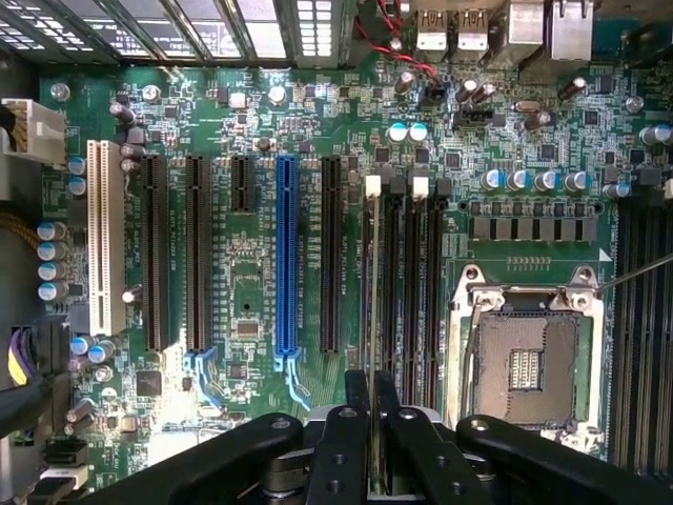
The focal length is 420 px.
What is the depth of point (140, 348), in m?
0.197
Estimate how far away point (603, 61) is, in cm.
19.5
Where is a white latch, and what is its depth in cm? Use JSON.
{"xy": [373, 186], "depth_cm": 17.9}
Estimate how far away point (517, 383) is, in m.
0.201
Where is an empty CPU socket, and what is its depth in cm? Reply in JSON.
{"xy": [526, 369], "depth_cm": 20.0}
